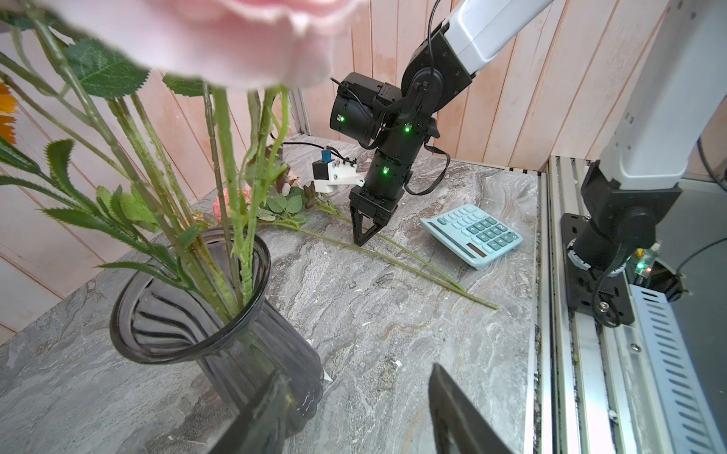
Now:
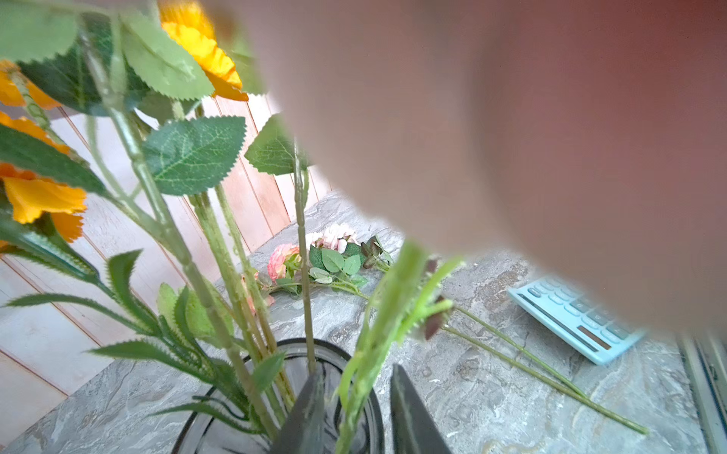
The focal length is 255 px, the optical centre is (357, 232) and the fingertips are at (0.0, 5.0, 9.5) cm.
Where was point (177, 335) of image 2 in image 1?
[114, 219]
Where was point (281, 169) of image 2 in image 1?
[194, 92]
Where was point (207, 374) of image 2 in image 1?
[142, 244]
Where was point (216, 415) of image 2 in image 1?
[154, 275]
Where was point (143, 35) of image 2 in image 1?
out of view
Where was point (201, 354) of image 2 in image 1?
[137, 233]
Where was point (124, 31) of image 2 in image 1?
out of view
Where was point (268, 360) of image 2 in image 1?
[188, 233]
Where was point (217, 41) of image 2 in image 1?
out of view
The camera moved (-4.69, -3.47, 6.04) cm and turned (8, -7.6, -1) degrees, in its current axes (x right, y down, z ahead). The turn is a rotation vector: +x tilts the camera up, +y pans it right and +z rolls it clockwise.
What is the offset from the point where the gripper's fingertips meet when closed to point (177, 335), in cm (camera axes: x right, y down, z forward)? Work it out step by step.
Match in image 1: (114, 219)
Lens distortion: small, but non-square pixels can throw off triangulation
Estimated depth: about 12.7 cm
Right of the camera: about -9.0 cm
Down from the camera: about 4.8 cm
From the fingertips = (right, down, depth) - fingertips = (-9.0, 4.8, 12.7) - (0.0, 5.0, 9.5) = (-9.0, -0.2, 3.2) cm
Between the fingers? no
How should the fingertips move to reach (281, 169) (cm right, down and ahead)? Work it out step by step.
Match in image 1: (194, 92)
Lens distortion: small
Without the rotation = (194, 92) rotated by (-8, 7.6, 1) degrees = (248, 141)
Disparity in x = 248 - 281 = -33 px
Pixels from centre = 248 - 357 = -109 px
Depth = (focal length * move right - pixels from centre * move ahead) / disparity = (255 * (-4.69) - (-109) * 6.04) / (-33) = (-1195.95 - (-658.36)) / (-33) = -537.59 / (-33) = 16.3 cm
Right of the camera: about -4.9 cm
Down from the camera: about -3.8 cm
From the fingertips = (right, down, depth) - fingertips = (-4.9, -3.8, 16.3) - (0.0, 5.0, 9.5) = (-4.9, -8.8, 6.8) cm
Between the fingers? no
